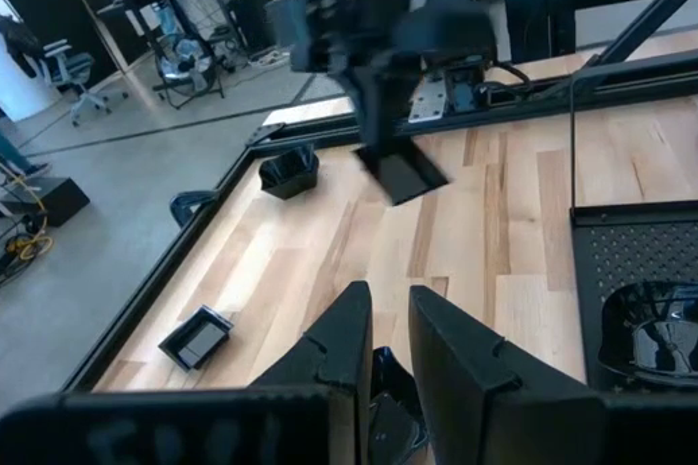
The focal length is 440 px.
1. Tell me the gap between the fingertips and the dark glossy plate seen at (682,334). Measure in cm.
31
